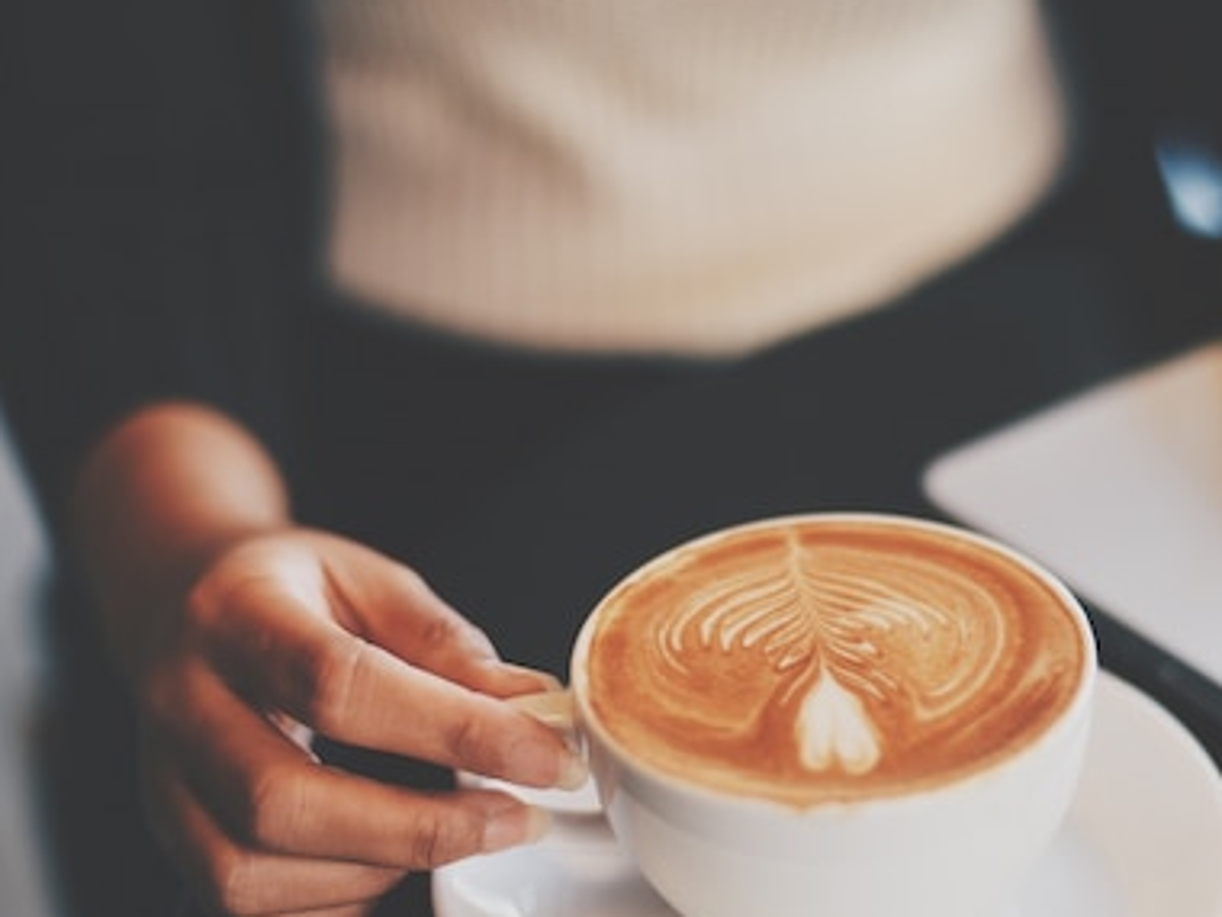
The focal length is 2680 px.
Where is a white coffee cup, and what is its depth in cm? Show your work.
Location: (834, 728)
Opposite edges: (583, 741), (1085, 722)
Apparent span = √((1085 - 583)² + (741 - 722)²) = 502 px
Physical span ≈ 10.0 cm
Depth = focal length · physical span / apparent span = 2680 · 10.0 / 502 = 53.4 cm
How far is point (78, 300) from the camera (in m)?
0.733
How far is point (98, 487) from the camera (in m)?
0.705
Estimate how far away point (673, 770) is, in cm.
51.8
